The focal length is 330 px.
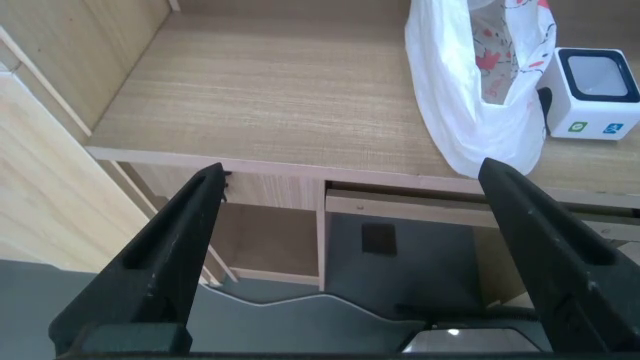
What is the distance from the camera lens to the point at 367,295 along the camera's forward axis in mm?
1007

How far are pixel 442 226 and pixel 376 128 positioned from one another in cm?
82.0

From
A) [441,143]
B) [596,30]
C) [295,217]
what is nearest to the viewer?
[441,143]

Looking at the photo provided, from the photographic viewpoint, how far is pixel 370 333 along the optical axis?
94.6 centimetres

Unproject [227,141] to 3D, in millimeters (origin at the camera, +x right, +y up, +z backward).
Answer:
(-117, 56, -426)

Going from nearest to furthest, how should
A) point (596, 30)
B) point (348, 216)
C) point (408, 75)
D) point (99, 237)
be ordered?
point (408, 75) < point (596, 30) < point (99, 237) < point (348, 216)

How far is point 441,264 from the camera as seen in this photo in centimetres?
106.2

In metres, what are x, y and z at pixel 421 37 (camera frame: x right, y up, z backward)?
(0.152, 0.212, -0.464)

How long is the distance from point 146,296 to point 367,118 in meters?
0.414

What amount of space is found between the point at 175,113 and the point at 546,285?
46.7 cm

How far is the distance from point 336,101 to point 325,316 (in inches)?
28.61

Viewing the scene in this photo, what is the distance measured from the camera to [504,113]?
0.305 m

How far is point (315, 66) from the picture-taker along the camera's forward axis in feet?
1.675

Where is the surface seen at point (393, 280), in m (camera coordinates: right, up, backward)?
(0.247, -0.311, -1.032)

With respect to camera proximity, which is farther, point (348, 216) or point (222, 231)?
point (348, 216)

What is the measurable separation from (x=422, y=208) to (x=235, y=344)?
2.383 ft

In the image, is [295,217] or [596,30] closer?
[596,30]

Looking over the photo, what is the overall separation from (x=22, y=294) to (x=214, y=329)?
65.1 cm

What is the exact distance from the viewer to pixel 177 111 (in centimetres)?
45.5

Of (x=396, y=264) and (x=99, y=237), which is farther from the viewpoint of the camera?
(x=396, y=264)

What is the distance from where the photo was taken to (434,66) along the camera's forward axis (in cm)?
37.6

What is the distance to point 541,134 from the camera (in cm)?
38.1

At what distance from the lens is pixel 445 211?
1.676ft
